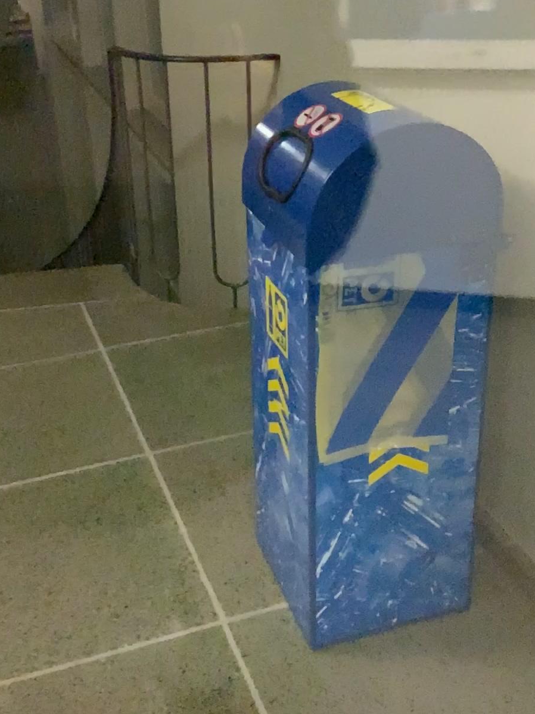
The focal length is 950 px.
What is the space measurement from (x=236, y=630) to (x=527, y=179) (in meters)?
1.05

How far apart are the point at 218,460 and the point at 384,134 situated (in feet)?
2.70

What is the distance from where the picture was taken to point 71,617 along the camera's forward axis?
167cm

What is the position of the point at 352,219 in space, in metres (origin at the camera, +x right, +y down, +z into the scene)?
(0.10, -0.16, 1.11)

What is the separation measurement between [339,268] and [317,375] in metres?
0.20

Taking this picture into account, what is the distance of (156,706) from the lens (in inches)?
71.4

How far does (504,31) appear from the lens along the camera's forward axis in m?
1.85

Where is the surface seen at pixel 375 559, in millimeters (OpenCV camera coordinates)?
(216, 403, 1953)

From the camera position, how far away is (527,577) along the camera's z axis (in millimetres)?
2164

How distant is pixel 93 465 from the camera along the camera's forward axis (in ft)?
3.29

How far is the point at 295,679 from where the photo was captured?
1933mm

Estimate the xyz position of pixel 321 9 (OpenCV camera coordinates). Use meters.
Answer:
(0.05, -0.31, 0.83)

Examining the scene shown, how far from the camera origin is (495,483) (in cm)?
218

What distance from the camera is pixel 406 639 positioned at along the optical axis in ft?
6.68

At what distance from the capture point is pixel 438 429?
1867 mm

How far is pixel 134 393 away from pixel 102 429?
10 cm
